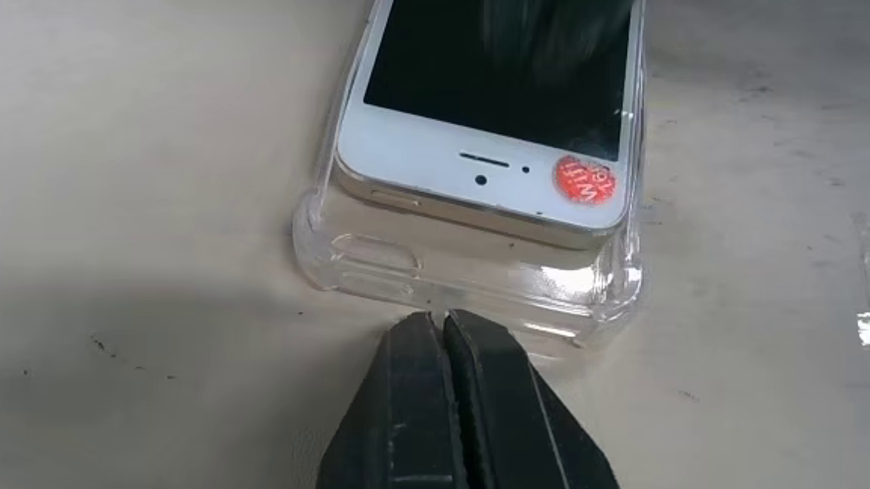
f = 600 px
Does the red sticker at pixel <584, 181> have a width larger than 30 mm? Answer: no
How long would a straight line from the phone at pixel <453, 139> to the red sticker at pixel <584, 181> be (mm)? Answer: 25
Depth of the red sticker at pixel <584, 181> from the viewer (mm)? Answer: 110
